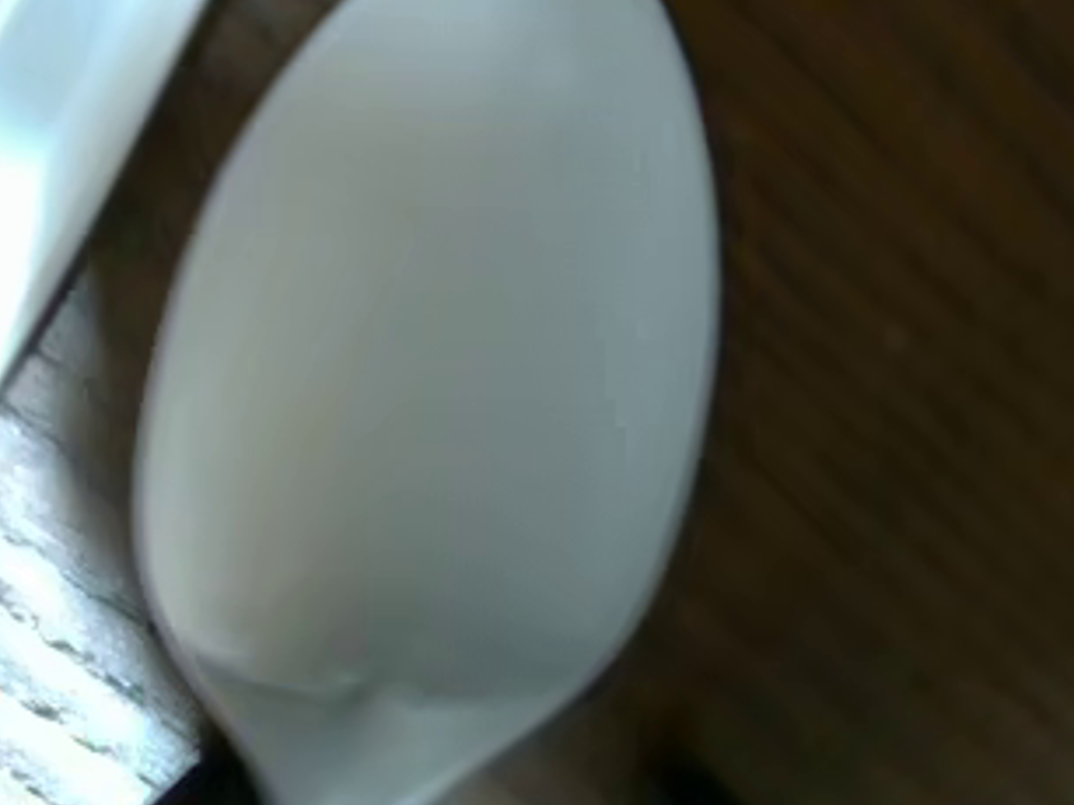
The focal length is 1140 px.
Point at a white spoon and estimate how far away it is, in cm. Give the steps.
Location: (428, 400)
Endpoints: (145, 414), (667, 545)
Size in pixels = √((667 - 145)² + (545 - 414)²) = 538 px
Real size ≈ 3.9 cm
Distance from the camera = focal length · real size / size in pixels = 1140 · 3.9 / 538 = 8.3 cm
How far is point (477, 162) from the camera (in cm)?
7.1
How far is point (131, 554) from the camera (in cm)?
8.6
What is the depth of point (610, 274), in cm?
7.4
